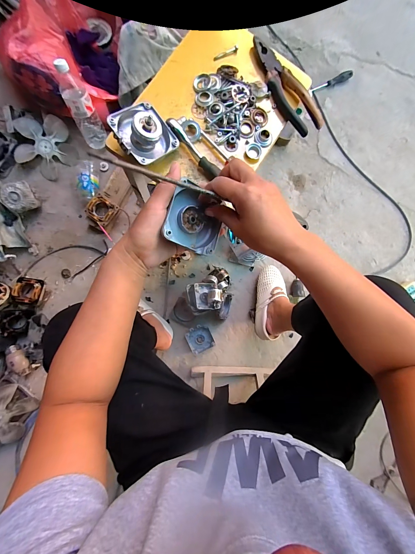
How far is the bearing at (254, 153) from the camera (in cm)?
42.2
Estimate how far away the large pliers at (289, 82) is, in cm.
43.1
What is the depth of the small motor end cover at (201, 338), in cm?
82.9
